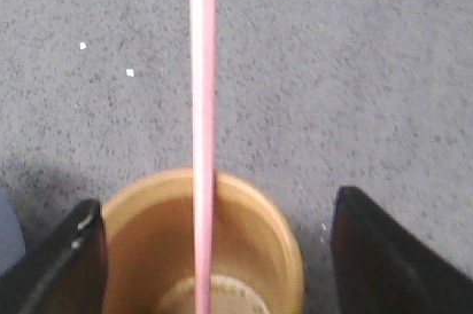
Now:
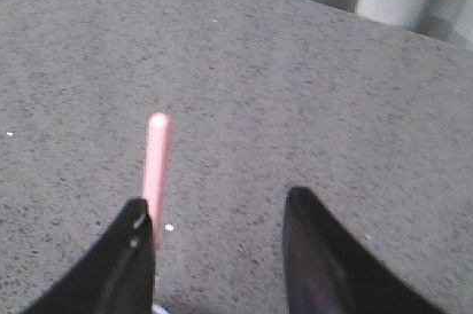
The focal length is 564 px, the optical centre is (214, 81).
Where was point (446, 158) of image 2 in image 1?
out of view
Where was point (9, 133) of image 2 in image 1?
out of view
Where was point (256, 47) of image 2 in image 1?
out of view
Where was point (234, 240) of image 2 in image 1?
[70, 97]
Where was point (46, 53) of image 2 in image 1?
out of view
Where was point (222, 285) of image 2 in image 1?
[58, 138]
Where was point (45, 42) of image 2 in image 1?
out of view
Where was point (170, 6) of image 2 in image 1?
out of view
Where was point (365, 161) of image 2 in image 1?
hidden
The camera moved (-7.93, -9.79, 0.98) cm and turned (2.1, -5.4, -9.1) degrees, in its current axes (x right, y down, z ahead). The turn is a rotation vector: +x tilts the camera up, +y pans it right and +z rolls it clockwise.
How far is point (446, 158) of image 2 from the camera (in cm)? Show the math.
Same point in image 1: out of view, so can't triangulate
Estimated depth ~ 42.5 cm
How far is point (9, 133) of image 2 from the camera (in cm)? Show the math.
Same point in image 1: out of view, so can't triangulate
Estimated depth ~ 46.0 cm
